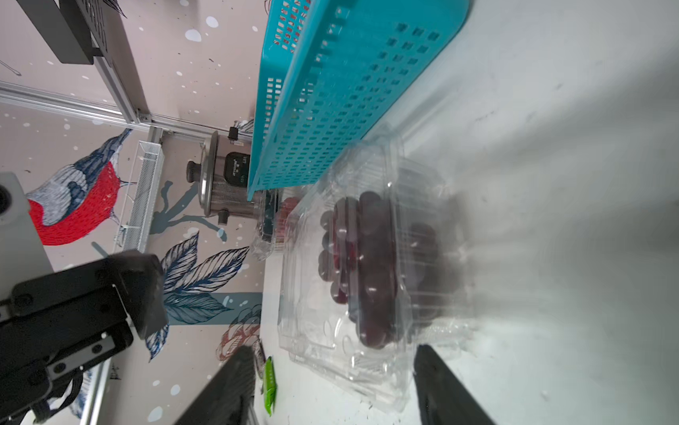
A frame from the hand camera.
Q: How much more depth does pixel (119, 390) have than pixel (45, 7)? (Unit: millimeters) Digits only.
A: 357
Q: How much more depth does pixel (97, 9) have than pixel (449, 117)? (Unit: millimeters) Digits only.
A: 217
Q: How much more depth does pixel (485, 79) have than pixel (587, 11)? (Unit: millimeters) Digits only.
A: 44
Q: What's the distance to pixel (339, 101) from the camera position? (Unit: millimeters) Digits only.
A: 219
Q: Based on this photo, what's the distance between pixel (587, 11) and pixel (485, 79)? (Unit: millimeters) Digits only.
A: 48
